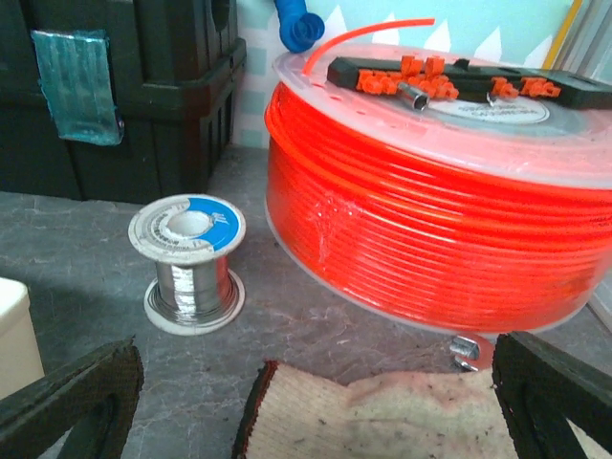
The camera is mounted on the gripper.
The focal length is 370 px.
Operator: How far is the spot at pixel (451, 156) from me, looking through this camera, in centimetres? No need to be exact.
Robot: Roughly 18 centimetres
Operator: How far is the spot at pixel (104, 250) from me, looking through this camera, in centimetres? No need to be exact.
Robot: Roughly 27 centimetres
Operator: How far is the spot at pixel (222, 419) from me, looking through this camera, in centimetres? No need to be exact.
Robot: Roughly 18 centimetres
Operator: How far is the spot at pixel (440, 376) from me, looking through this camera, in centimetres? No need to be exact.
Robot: Roughly 21 centimetres
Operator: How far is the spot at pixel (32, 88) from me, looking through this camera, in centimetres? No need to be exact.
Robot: Roughly 25 centimetres
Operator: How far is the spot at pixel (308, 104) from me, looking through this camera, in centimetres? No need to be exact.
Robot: Roughly 23 centimetres
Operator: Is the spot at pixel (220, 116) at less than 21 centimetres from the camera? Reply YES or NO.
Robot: NO
